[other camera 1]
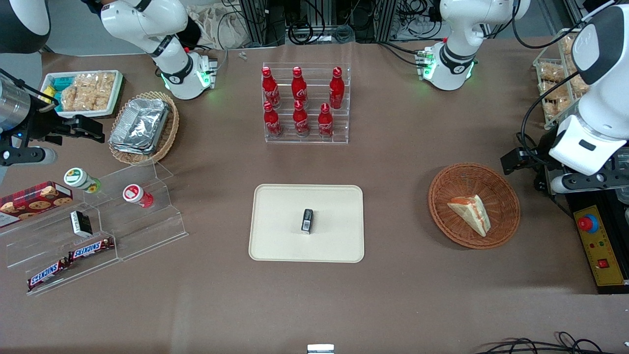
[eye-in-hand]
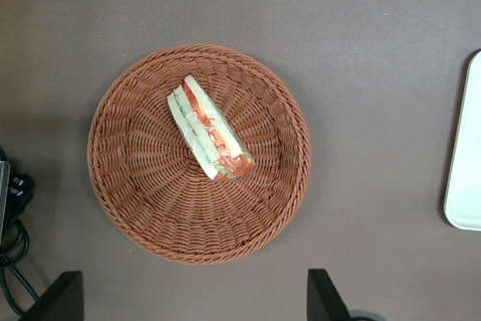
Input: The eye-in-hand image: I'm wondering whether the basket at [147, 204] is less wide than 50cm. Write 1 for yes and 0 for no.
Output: 1
